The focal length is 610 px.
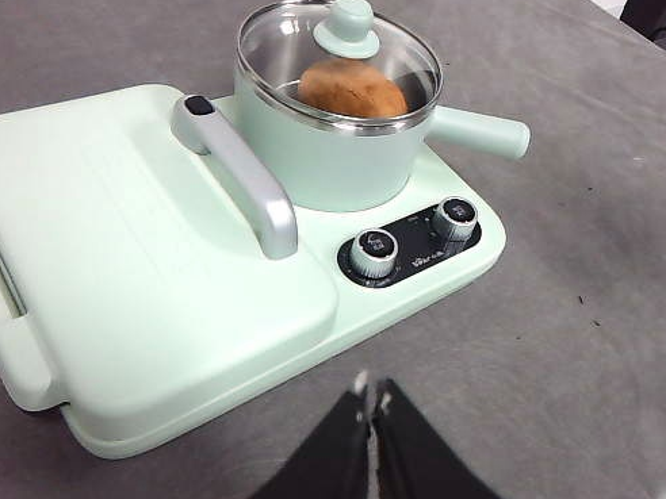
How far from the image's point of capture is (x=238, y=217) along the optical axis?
0.419 meters

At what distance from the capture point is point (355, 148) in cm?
43.3

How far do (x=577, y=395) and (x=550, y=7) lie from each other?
0.675 metres

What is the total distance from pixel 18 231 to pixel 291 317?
17.2 cm

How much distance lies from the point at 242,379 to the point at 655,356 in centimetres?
36.1

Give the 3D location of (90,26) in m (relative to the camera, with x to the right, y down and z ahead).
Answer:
(-0.258, -0.239, 0.680)

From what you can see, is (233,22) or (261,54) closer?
(261,54)

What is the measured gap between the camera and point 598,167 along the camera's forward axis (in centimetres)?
67.9

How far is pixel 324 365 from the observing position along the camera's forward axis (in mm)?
459

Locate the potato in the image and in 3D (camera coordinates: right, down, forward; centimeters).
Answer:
(351, 88), at (1.4, -11.9, 45.6)

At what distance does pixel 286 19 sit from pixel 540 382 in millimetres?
353

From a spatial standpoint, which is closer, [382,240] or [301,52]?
[382,240]

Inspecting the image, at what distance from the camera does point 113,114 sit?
46.7 cm

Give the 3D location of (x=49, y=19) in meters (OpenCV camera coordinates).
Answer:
(-0.299, -0.244, 0.677)

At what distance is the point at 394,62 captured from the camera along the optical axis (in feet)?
1.579

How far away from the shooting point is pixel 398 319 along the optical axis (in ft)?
1.502

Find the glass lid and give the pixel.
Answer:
[340, 42]

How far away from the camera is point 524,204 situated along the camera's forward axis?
0.616 m

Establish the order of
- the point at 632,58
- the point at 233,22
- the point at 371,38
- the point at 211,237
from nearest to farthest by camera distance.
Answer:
1. the point at 211,237
2. the point at 371,38
3. the point at 233,22
4. the point at 632,58
